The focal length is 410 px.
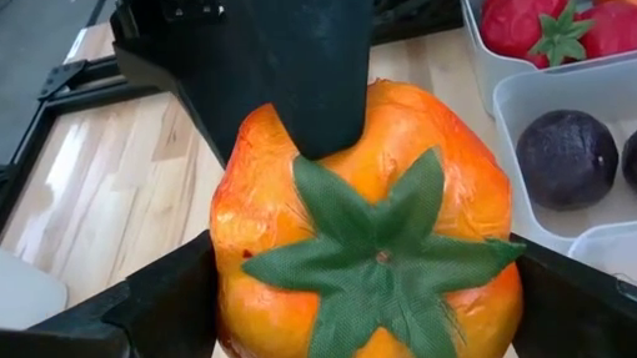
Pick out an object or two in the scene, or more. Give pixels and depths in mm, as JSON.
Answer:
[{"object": "toy tomato", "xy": [369, 251], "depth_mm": 72}]

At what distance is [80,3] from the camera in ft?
9.47

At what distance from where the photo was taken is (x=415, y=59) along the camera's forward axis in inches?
15.96

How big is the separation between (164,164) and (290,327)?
403 millimetres

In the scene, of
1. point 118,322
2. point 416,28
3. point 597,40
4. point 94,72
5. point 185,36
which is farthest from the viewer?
point 94,72

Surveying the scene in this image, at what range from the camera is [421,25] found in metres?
0.41

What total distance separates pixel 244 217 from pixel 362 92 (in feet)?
0.11

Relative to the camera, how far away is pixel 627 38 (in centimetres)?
27.8

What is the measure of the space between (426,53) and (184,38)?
1.036ft

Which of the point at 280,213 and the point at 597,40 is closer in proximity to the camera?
the point at 280,213

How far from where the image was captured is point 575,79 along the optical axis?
275 millimetres

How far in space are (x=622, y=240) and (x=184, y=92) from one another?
21.7cm

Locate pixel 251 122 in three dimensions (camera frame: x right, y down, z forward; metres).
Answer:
(-0.014, -0.012, 0.085)

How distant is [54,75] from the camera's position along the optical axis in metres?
0.57

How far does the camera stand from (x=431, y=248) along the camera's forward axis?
0.236ft

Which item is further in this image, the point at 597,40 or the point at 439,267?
the point at 597,40

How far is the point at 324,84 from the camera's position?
71 mm

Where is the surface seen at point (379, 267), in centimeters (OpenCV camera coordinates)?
(1.1, 1.6, 7.2)
